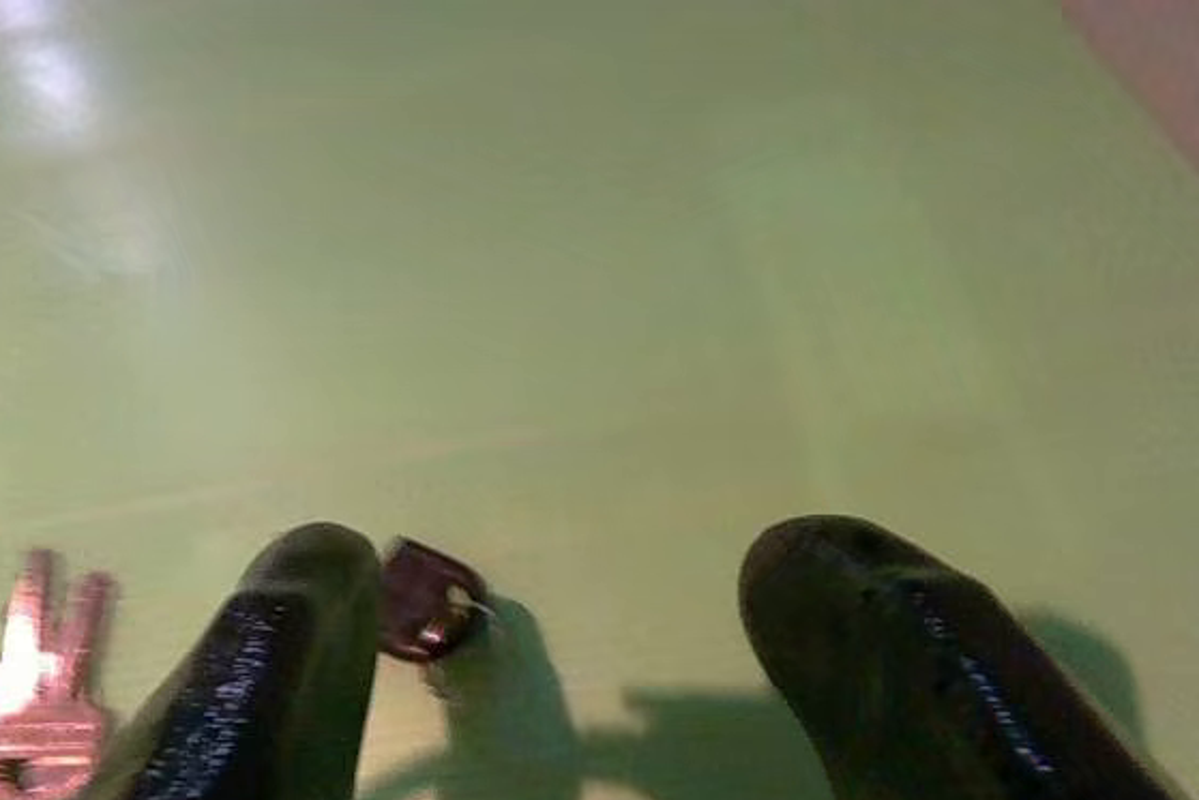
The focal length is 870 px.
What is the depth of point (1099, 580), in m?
0.142
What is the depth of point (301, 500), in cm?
16.9
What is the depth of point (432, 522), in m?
0.163
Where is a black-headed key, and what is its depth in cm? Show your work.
Location: (427, 601)
Opposite edges: (403, 659), (448, 557)
Apparent size = √((448 - 403)² + (659 - 557)²) = 111 px
Real size ≈ 2.0 cm
Distance = focal length × real size / apparent size = 870 × 2.0 / 111 = 15.7 cm
